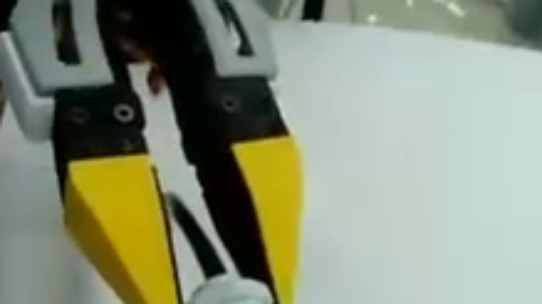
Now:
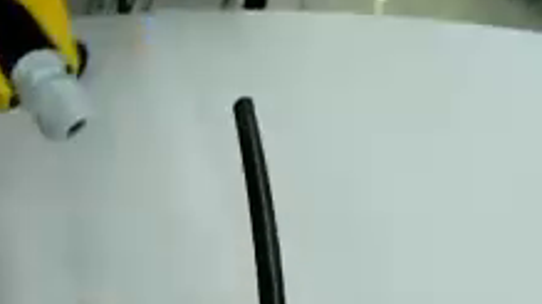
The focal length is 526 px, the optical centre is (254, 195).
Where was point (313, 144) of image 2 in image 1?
[372, 118]
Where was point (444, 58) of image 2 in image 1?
[474, 68]
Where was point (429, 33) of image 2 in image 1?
[460, 50]
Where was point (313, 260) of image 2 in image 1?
[380, 191]
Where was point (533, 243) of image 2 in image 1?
out of view
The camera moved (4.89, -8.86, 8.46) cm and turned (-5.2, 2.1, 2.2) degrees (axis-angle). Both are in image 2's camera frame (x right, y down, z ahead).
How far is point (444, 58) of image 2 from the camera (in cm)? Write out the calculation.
Match in image 1: (474, 68)
Lens distortion: too large to triangulate
Estimated depth ≈ 61.5 cm
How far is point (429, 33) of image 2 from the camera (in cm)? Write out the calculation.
Match in image 1: (460, 50)
Lens distortion: too large to triangulate
Estimated depth ≈ 66.5 cm
